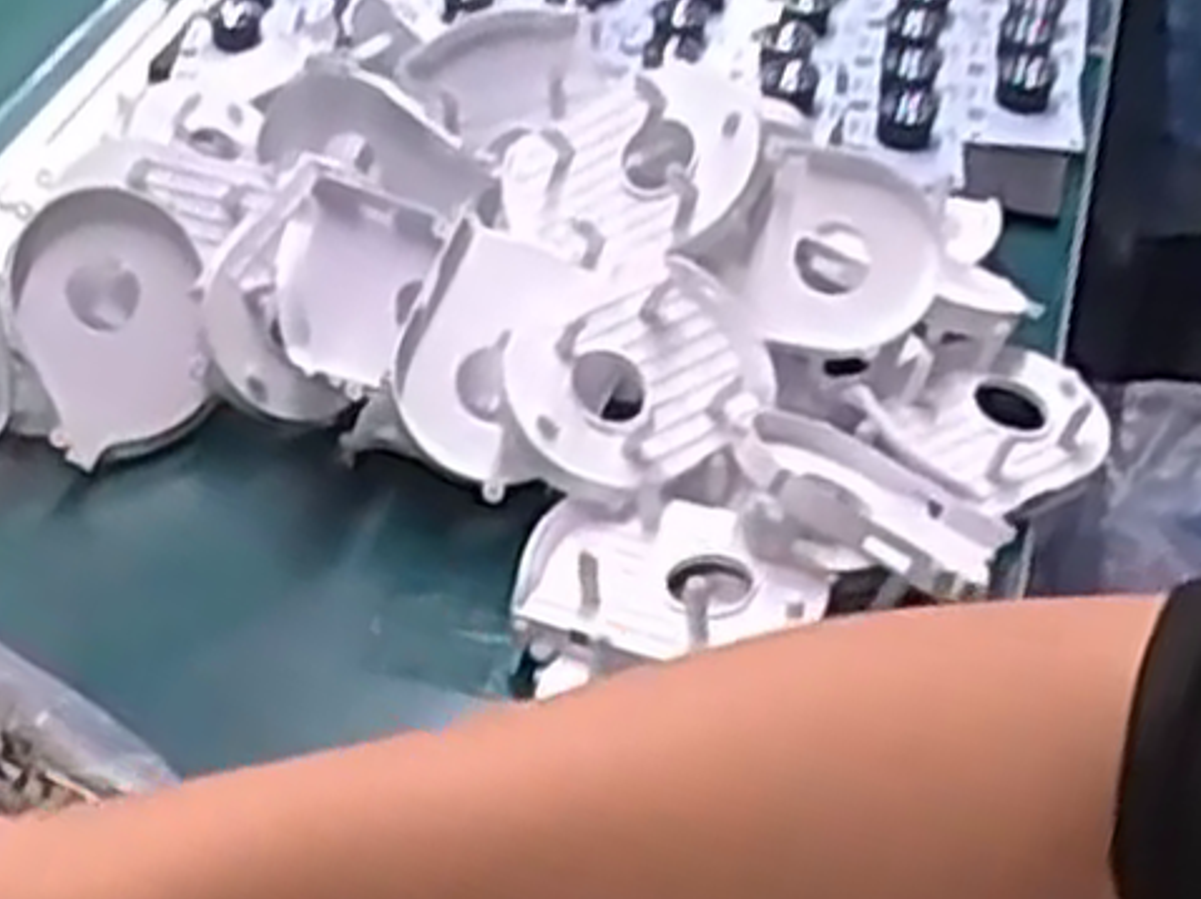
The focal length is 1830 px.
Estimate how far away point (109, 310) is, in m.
0.571
